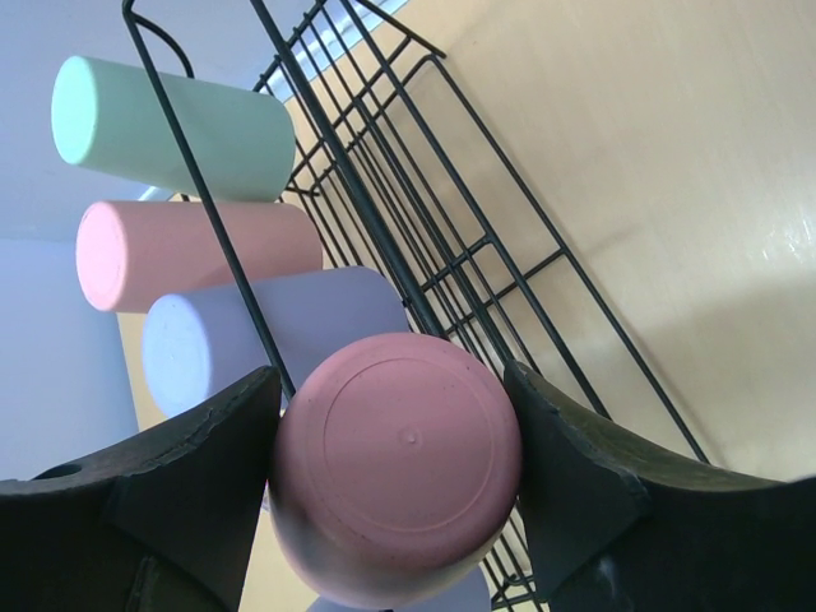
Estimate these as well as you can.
From the fingertips, how far forward (along the gripper axis) is the dish rack at (x=395, y=209)? [inches] Leave out the unit.
11.7
